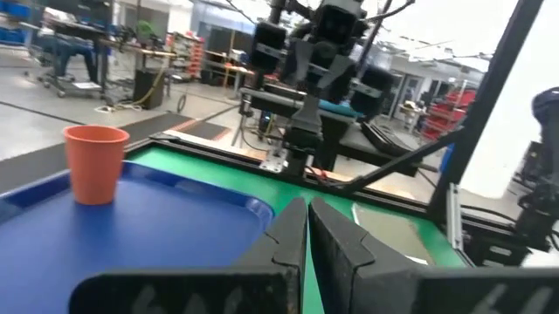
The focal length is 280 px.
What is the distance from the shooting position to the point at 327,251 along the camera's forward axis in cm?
7.8

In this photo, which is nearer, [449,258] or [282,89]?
[449,258]

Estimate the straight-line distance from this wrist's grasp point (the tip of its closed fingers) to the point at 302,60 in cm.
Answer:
30.7

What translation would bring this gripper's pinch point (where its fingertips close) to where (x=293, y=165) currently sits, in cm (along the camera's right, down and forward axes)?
(1.7, -0.5, 59.0)

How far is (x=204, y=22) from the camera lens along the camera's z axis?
4.755 metres

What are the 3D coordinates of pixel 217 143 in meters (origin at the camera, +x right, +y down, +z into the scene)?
(-0.188, -0.047, 0.833)

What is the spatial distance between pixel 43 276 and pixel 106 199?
158 mm

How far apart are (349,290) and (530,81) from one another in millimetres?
3703

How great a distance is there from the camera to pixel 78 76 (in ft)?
13.179

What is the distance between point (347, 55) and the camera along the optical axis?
0.386 m

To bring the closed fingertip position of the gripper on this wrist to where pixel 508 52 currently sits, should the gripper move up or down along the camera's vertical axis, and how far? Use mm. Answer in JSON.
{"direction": "up", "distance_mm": 223}

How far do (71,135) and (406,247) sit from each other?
0.574 metres

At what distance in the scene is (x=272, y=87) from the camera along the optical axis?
1147 mm

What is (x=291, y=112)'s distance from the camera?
106.9cm

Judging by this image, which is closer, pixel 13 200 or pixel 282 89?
pixel 13 200

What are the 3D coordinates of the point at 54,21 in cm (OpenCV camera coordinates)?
(-272.2, -165.6, 335.0)

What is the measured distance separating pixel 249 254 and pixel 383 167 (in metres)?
0.689

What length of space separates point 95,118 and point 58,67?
4.094 feet

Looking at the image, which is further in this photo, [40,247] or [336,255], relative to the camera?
[40,247]

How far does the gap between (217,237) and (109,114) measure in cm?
352.5

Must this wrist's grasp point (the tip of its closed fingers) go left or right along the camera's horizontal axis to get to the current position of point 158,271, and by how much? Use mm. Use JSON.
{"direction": "left", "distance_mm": 26}

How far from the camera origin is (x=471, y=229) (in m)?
0.674

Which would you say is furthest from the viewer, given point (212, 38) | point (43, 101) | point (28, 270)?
point (212, 38)

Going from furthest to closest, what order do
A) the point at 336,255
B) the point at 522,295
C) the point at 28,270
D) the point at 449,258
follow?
the point at 449,258 → the point at 28,270 → the point at 336,255 → the point at 522,295

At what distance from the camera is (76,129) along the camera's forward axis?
420 mm

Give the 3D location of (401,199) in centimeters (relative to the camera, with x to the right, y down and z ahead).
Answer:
(31.1, 10.4, 73.4)

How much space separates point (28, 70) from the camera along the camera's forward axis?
13.317 ft
